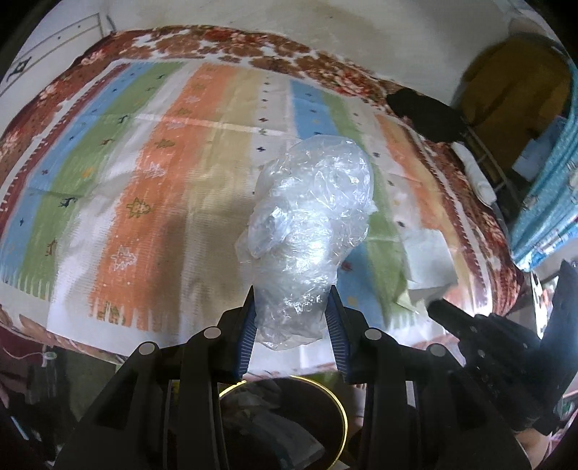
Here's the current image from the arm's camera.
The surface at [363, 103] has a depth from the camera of 77.0 centimetres.
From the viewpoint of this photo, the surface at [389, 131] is 71.8 centimetres away.
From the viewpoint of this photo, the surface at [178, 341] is 21.8 centimetres away.
